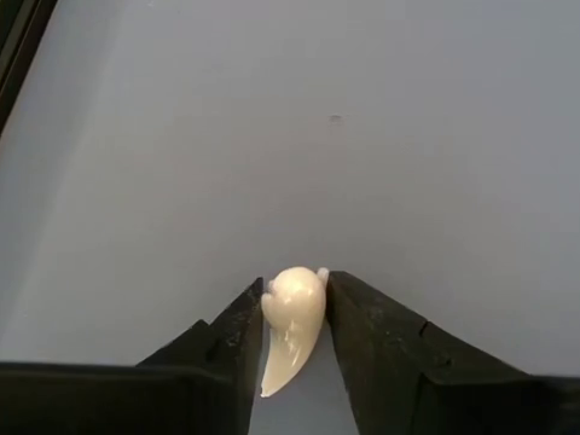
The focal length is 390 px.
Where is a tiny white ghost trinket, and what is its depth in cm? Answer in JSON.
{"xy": [294, 297], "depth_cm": 9.1}
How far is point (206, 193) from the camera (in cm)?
10.9
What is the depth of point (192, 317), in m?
0.104
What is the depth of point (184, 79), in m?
0.116
